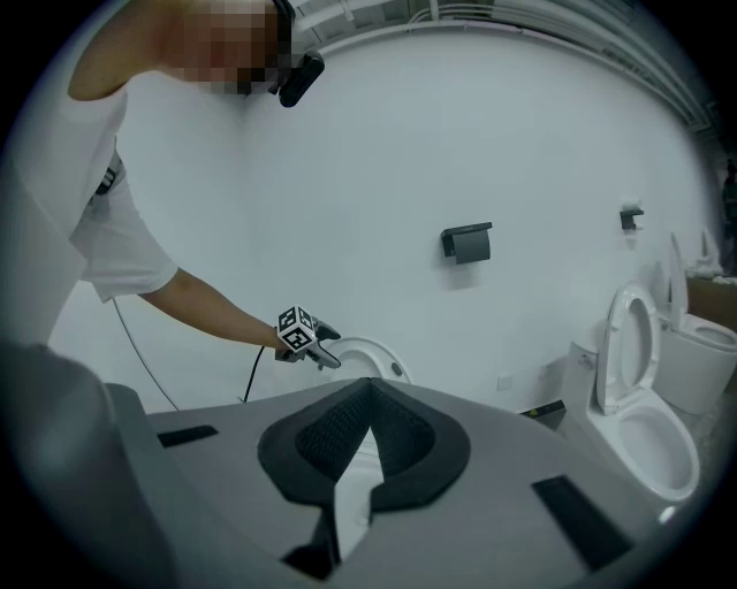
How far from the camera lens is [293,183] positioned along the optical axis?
31.76 inches

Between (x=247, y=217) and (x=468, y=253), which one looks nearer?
(x=468, y=253)

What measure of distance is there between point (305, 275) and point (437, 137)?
923 millimetres

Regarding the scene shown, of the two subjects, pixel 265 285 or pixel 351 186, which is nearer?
pixel 351 186

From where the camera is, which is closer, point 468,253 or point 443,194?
point 468,253

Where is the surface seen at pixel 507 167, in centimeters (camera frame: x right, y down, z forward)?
(61.1, -55.3, 54.8)

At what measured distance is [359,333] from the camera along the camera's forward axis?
0.85 meters

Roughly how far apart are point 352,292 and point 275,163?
892mm

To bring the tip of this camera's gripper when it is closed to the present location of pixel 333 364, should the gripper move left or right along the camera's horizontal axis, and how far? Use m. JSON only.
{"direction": "left", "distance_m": 0.094}

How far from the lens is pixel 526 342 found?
64.8cm

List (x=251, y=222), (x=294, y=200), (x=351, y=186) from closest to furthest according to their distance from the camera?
(x=351, y=186)
(x=294, y=200)
(x=251, y=222)

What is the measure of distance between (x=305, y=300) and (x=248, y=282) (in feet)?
1.33

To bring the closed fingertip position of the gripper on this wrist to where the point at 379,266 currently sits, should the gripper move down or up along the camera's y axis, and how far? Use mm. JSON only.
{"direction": "up", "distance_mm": 169}

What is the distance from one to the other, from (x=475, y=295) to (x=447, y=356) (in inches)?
12.26

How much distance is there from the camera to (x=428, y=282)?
72.8cm

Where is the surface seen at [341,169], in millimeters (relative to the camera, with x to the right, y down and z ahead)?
(-133, -592, 733)

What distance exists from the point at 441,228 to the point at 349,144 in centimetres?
60.9

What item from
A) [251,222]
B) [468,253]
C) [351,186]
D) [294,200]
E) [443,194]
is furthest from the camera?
[251,222]

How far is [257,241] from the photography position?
3.030ft

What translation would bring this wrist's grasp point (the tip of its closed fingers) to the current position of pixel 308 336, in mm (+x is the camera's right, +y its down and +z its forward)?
(-134, 50, 278)

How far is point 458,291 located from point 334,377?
605 mm

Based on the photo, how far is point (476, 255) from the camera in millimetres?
576

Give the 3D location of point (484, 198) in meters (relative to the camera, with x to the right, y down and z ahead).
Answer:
(0.488, -0.399, 0.607)

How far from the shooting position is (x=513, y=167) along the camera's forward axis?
54.0cm

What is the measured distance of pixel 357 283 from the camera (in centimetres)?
80.9

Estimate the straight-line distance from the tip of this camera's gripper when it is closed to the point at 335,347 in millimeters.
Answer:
477

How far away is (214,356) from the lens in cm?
66.0
